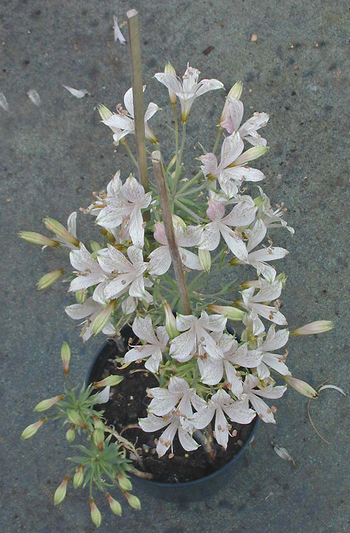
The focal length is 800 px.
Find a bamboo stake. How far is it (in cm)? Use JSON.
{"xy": [138, 94], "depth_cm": 65.1}
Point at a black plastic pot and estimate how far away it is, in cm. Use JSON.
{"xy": [167, 487], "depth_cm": 100.5}
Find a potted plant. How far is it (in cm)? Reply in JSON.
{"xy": [173, 296], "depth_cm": 81.8}
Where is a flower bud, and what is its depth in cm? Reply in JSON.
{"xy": [313, 328], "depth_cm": 81.3}
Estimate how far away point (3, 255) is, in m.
1.250
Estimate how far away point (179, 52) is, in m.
1.326
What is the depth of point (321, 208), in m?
1.260
